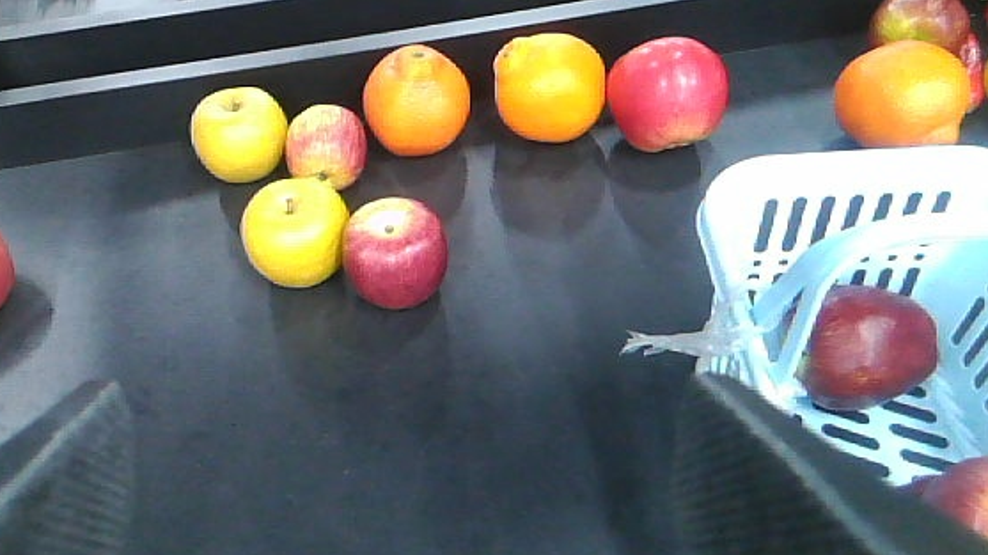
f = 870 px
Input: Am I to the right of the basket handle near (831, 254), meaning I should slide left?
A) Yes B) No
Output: B
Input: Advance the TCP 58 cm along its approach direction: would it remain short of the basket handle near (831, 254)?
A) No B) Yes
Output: A
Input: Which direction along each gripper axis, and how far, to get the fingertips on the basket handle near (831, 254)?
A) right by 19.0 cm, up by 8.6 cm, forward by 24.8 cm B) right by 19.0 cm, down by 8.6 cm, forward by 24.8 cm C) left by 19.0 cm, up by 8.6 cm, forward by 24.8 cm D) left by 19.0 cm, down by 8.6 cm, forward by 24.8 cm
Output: B
